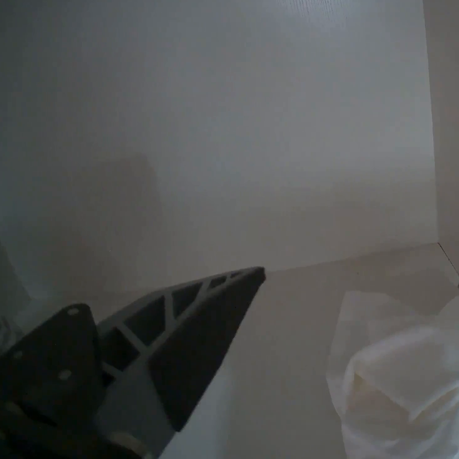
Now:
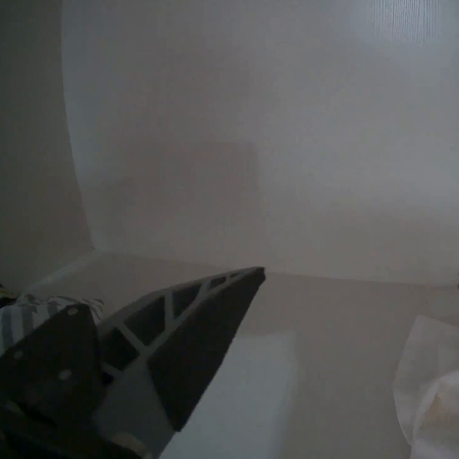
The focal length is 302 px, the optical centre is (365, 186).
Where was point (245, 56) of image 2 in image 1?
[114, 65]
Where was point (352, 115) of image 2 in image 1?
[236, 103]
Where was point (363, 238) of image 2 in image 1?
[281, 228]
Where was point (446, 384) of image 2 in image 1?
[361, 361]
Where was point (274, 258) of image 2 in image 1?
[202, 266]
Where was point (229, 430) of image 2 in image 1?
[174, 449]
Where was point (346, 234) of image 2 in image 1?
[263, 228]
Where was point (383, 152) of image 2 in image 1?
[278, 135]
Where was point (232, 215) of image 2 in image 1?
[142, 234]
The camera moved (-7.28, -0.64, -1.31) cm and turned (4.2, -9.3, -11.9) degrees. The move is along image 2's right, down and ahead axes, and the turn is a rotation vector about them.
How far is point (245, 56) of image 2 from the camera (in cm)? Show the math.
In image 1: (114, 65)
Lens distortion: too large to triangulate
Depth by eye ~ 48.2 cm
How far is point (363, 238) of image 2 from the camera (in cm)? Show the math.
In image 1: (281, 228)
Lens distortion: small
With the camera's turn undone = (281, 228) rotated by (-4.2, 9.3, 11.9) degrees = (322, 236)
Shift in x = 322 - 363 = -41 px
Pixels from centre = 322 - 365 = -43 px
Depth = (focal length * move right - pixels from centre * move ahead) / shift = (302 * (-7.28) - (-43) * (-1.31)) / (-41) = (-2198.56 - 56.33) / (-41) = -2254.89 / (-41) = 55.0 cm
